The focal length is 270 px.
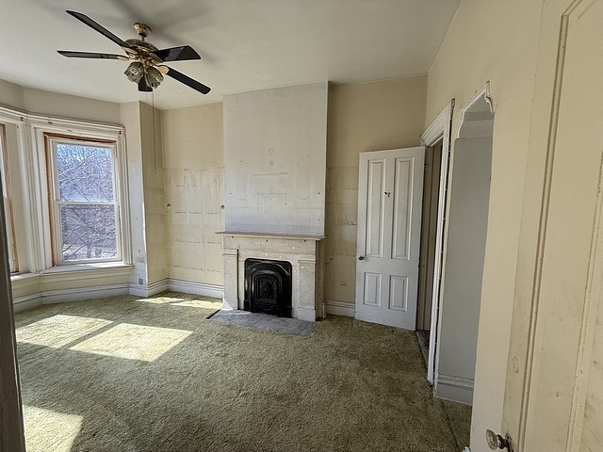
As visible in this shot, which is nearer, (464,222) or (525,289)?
(525,289)

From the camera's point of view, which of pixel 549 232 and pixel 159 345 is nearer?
pixel 549 232

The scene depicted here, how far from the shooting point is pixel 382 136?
3.23m

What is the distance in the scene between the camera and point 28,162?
3516 millimetres

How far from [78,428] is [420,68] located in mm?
4250

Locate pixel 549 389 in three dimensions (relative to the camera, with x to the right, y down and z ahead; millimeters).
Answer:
(503, 331, 539)

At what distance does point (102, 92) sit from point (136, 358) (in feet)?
11.5

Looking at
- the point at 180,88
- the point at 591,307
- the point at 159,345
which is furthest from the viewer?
the point at 180,88

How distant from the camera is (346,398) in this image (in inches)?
80.6

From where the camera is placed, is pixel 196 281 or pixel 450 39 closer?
pixel 450 39

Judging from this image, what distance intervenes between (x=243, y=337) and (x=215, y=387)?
2.65 ft

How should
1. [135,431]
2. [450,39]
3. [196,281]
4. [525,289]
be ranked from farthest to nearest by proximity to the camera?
[196,281] > [450,39] > [135,431] > [525,289]

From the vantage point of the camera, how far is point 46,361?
245 centimetres

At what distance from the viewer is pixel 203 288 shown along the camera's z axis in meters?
4.28

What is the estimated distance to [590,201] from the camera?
0.46 meters

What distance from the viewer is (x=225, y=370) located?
237 centimetres

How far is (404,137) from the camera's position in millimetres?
3145

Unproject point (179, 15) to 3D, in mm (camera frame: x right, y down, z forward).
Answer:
(-956, -1651, 2084)

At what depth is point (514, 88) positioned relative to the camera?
3.57 feet

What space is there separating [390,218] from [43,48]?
3.90 m

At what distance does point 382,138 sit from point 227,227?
2.41m

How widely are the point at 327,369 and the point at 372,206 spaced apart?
6.00ft

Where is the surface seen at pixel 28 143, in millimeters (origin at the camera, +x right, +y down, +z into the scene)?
(-3599, -1088, 3508)
